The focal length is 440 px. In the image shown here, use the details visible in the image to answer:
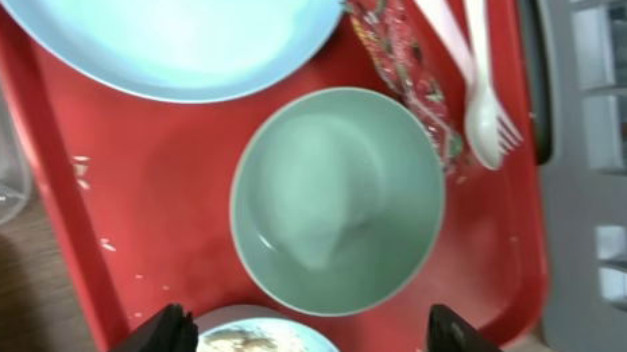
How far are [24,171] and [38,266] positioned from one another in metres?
0.051

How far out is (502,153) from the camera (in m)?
0.311

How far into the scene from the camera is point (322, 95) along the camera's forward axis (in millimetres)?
223

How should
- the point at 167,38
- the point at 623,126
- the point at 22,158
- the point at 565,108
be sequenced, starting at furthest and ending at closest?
the point at 565,108 → the point at 623,126 → the point at 167,38 → the point at 22,158

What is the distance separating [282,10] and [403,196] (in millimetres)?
130

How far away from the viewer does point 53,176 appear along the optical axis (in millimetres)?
213

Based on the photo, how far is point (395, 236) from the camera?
0.265 metres

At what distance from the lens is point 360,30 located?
0.239 meters

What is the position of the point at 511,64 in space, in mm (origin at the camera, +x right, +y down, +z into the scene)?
(135, -76, 297)

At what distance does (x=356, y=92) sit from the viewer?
8.90 inches

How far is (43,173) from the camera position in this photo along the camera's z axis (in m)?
0.208

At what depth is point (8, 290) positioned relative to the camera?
222mm

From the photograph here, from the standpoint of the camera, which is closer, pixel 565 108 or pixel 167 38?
pixel 167 38

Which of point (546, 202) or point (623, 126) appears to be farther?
point (546, 202)

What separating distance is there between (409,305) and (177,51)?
22.1cm

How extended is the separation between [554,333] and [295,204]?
0.248 meters

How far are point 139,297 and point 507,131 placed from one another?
0.262 meters

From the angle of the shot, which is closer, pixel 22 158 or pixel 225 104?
pixel 22 158

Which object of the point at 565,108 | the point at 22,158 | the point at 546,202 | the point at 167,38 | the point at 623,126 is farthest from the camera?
the point at 546,202

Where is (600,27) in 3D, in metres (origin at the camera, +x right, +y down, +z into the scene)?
(0.167, -0.086, 0.253)

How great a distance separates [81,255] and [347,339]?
171 mm

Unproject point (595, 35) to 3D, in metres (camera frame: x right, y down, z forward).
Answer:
(0.166, -0.083, 0.256)

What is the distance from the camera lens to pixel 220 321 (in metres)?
0.241
